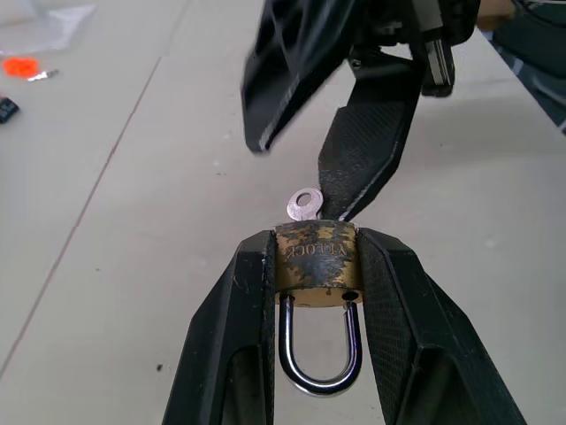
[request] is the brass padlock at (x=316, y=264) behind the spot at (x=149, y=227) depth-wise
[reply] No.
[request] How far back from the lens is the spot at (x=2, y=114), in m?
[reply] The spot at (x=2, y=114) sits about 0.338 m away.
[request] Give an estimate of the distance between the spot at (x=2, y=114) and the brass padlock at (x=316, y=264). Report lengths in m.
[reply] It comes to 0.394 m.
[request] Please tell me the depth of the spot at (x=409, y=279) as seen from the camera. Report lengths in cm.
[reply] Estimated at 6.9 cm.
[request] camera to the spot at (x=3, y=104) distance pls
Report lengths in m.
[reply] Looks like 0.341 m.
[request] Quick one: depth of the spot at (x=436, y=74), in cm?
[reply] Looks like 12.7 cm.
